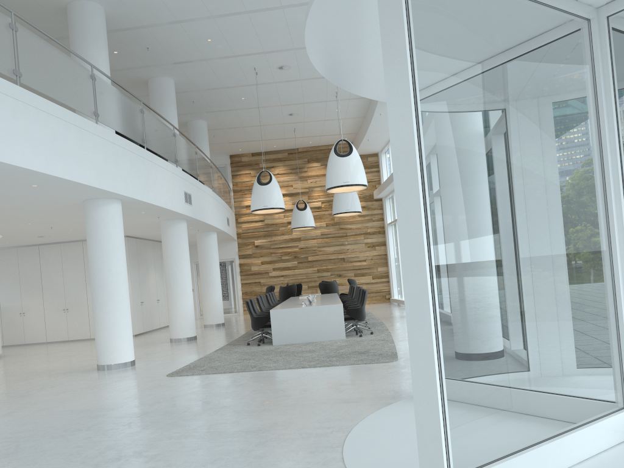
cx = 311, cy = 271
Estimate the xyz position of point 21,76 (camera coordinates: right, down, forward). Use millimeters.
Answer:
(-3880, -2599, 7205)

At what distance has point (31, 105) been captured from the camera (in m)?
7.31

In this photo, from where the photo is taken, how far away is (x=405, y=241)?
276 cm

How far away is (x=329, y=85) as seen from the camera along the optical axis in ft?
50.1

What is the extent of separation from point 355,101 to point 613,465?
52.5 ft

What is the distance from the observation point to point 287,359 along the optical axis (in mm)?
8974

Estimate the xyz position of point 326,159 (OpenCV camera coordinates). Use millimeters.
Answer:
(616, -4598, 22288)

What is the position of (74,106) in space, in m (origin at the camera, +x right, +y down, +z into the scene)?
(-3.70, -2.56, 8.39)

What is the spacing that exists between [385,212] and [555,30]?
781 inches

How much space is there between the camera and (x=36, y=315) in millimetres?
16735

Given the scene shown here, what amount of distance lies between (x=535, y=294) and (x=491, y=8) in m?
1.27

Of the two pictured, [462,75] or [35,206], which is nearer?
[462,75]

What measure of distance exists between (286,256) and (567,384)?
2029 cm

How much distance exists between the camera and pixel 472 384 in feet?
8.31

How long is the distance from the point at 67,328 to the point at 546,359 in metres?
16.8

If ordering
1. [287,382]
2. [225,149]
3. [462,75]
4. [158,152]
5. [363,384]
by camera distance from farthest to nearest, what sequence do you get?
[225,149] > [158,152] > [287,382] > [363,384] > [462,75]

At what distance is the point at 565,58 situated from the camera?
2209 mm

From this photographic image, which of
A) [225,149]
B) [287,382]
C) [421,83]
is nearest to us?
[421,83]

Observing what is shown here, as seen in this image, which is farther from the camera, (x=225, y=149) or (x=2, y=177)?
(x=225, y=149)

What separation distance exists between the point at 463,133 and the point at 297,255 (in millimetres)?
19922

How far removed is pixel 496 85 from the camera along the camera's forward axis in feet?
7.80

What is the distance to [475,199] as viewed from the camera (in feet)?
8.10

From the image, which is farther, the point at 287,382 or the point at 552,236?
the point at 287,382
